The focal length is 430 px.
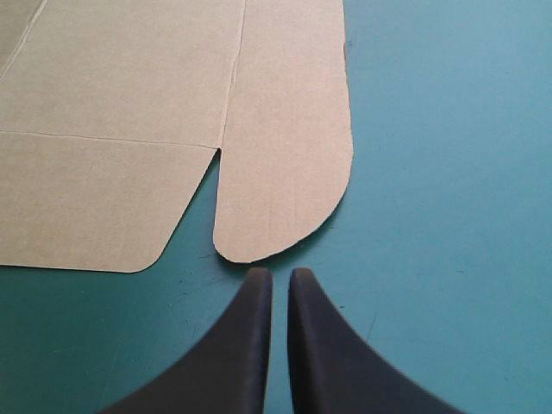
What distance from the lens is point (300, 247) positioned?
0.27m

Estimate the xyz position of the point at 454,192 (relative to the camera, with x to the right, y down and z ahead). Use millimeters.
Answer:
(124, 4, 298)

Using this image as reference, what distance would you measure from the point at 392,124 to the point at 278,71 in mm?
105

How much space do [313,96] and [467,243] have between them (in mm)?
160

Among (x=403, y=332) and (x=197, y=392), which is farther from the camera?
(x=403, y=332)

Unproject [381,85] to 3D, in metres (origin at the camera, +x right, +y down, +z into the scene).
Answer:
(0.088, -0.084, 0.354)

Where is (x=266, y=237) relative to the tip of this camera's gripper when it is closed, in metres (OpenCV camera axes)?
(-0.007, 0.000, 0.150)

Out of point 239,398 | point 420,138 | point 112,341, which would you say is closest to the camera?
point 239,398

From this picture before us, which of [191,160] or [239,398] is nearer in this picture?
[239,398]

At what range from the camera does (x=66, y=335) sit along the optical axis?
0.24 metres

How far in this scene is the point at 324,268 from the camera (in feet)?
0.86

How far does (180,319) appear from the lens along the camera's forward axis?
0.24 meters

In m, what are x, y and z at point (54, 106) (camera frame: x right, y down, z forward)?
(-0.166, -0.061, 0.323)

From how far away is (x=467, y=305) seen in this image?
254mm

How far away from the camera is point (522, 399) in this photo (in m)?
0.23

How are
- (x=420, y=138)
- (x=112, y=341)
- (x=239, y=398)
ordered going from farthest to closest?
1. (x=420, y=138)
2. (x=112, y=341)
3. (x=239, y=398)

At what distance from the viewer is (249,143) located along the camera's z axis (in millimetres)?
314

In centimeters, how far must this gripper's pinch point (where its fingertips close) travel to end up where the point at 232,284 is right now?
13.7

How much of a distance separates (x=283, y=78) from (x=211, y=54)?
64mm

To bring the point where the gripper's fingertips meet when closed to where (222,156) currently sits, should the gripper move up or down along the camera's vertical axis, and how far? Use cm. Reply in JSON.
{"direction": "up", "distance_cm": 5.4}

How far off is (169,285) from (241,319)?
177 mm

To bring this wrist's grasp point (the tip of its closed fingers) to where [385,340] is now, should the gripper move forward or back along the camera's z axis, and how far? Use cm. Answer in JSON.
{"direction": "forward", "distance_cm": 11.9}

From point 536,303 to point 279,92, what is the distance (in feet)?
0.75

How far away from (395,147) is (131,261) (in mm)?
200

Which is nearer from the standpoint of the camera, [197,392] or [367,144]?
[197,392]

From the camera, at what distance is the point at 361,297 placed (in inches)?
10.01

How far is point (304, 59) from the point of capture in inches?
14.49
